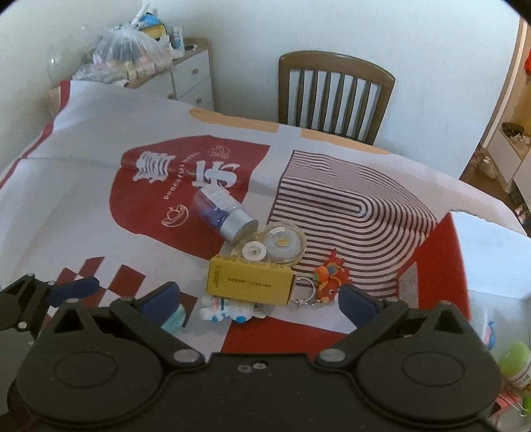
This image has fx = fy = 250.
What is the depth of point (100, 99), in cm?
45.4
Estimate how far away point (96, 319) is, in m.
0.070
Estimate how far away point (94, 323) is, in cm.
6.2
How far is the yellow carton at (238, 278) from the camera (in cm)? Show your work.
Actual size: about 7.0 cm
Opposite edges: (208, 273), (292, 288)
Size in the image = sqrt((292 - 208)^2 + (288 - 273)^2) = 85 px
Depth = focal length * actual size / size in the image = 250 * 7.0 / 85 = 20.6 cm
